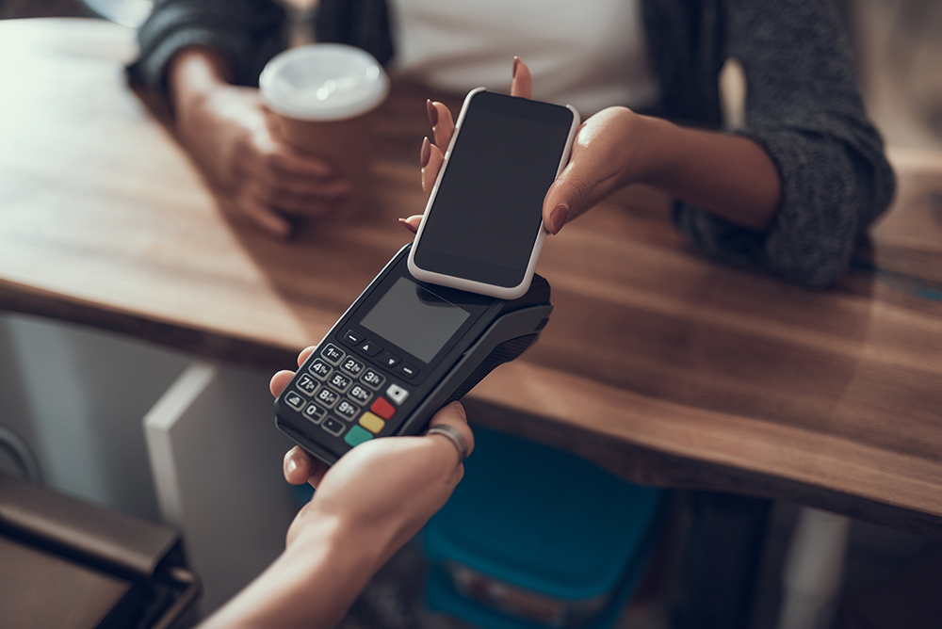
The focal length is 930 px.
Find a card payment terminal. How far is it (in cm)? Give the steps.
Position in the image: (403, 359)
Edges: (277, 425), (548, 283)
Size in pixels = √((548 − 277)² + (425 − 283)²) = 306 px
Actual size ≈ 18.1 cm
Depth = focal length × actual size ÷ size in pixels = 930 × 18.1 ÷ 306 = 55.0 cm
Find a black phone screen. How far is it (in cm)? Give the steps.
Position in the image: (494, 189)
Edges: (460, 276), (529, 101)
Size in pixels = √((529 − 460)² + (276 − 101)²) = 188 px
Actual size ≈ 11.7 cm
Depth = focal length × actual size ÷ size in pixels = 930 × 11.7 ÷ 188 = 57.9 cm
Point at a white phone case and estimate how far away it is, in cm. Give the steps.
Position in the image: (536, 244)
Edges: (461, 289), (568, 104)
Size in pixels = √((568 − 461)² + (289 − 104)²) = 214 px
Actual size ≈ 12.6 cm
Depth = focal length × actual size ÷ size in pixels = 930 × 12.6 ÷ 214 = 54.8 cm
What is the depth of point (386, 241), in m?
0.818
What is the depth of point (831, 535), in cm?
75.3
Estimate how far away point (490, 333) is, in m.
0.536
